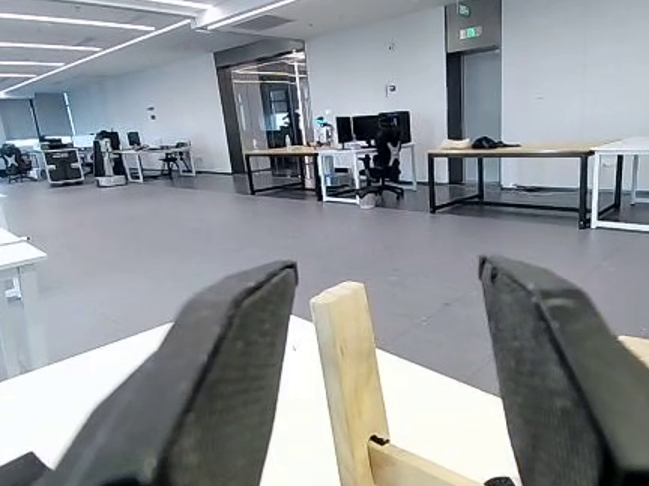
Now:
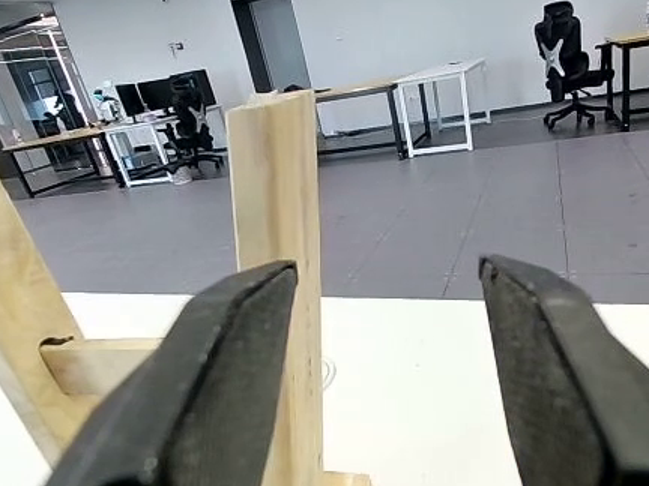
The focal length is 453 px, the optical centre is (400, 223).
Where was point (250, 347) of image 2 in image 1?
on the gripper
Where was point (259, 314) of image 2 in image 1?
on the gripper
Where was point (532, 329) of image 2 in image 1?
on the gripper
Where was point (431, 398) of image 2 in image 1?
out of view
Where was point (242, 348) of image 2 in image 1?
on the gripper
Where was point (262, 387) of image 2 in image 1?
on the gripper
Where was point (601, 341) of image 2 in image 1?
on the gripper
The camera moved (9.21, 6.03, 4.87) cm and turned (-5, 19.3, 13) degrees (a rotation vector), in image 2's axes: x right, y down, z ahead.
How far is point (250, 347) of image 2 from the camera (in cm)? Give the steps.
In image 1: it moves with the camera, so can't triangulate
Depth by eye ~ 7.7 cm
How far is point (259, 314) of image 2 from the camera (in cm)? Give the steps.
In image 1: it moves with the camera, so can't triangulate
Depth by eye ~ 8.1 cm
